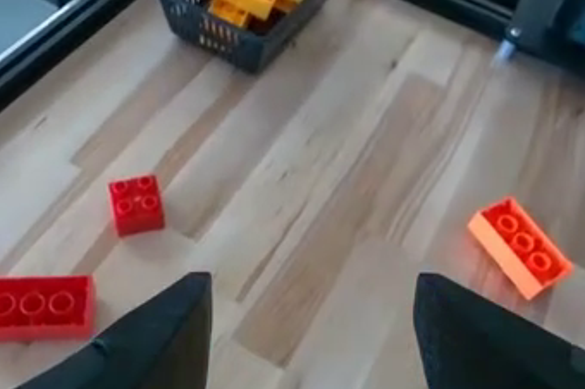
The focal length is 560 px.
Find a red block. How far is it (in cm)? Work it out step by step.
Position in the image: (30, 308)
Opposite edges: (30, 277), (31, 339)
Size in the image = sqrt((31 - 30)^2 + (339 - 277)^2) = 62 px
True size ≈ 3.5 cm
Distance from the camera = focal length * true size / size in the image = 560 * 3.5 / 62 = 31.6 cm
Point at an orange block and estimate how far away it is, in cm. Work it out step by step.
Position in the image: (503, 228)
Opposite edges: (487, 206), (551, 285)
Size in the image = sqrt((551 - 487)^2 + (285 - 206)^2) = 102 px
True size ≈ 6.6 cm
Distance from the camera = focal length * true size / size in the image = 560 * 6.6 / 102 = 36.2 cm
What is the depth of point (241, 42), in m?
0.43
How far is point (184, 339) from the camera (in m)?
0.08
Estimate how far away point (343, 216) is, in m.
0.40
